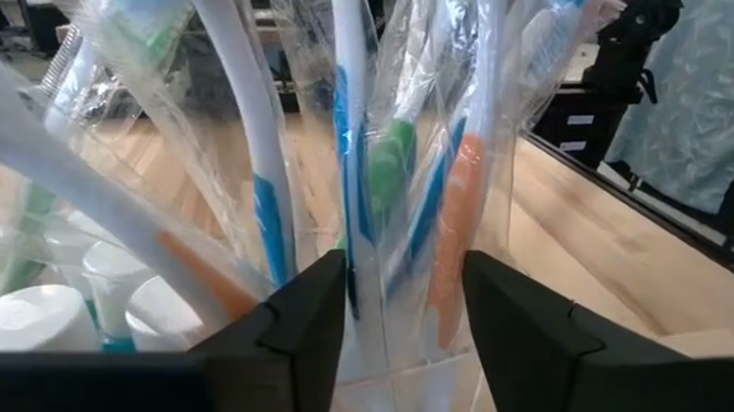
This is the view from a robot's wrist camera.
Query: How far back from the lens is pixel <683, 203>, in centimetres? Number only.
Result: 201.3
Query: Which object, pixel <503, 225> or pixel <680, 308>, has more distance to the camera?
Result: pixel <503, 225>
Query: From the camera, how far is pixel <654, 200>, in centimetres? Number only.
Result: 219.7
Query: Give me the depth of pixel <445, 296>. In centimetres, please. Number only.
Result: 11.0
